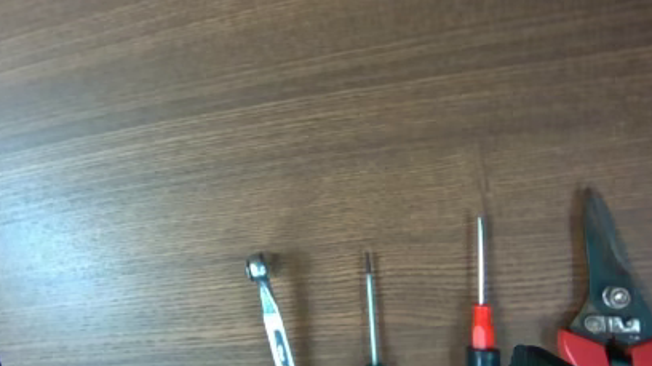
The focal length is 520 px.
camera to the spot at (489, 120) distance pls
A rough figure will do.
About 0.32 m
how far away is the spot at (462, 218) from the camera in this shot
A rough figure will do.
About 0.32 m
Which is nearer to the camera, would you say: the spot at (149, 72) or the spot at (638, 302)?
The spot at (638, 302)
Distance of the spot at (246, 178) from the lens? A rough figure will do.
About 0.34 m
How far away does the spot at (331, 238) sit from the point where this was shot? A rough figure will do.
About 0.32 m
what's the real distance the spot at (638, 302) to the spot at (149, 72)
A rough figure will do.
About 0.32 m
